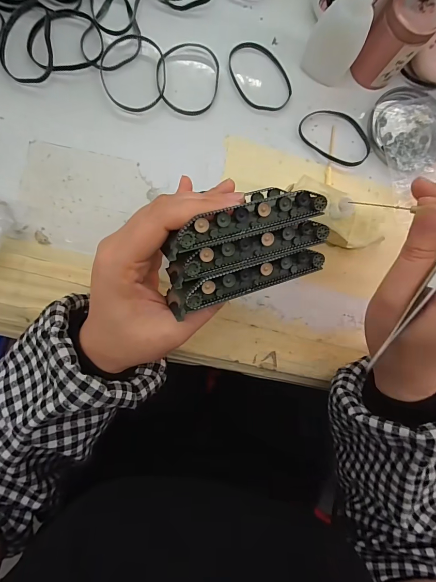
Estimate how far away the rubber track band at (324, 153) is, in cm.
30.2
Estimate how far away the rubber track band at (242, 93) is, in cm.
29.5
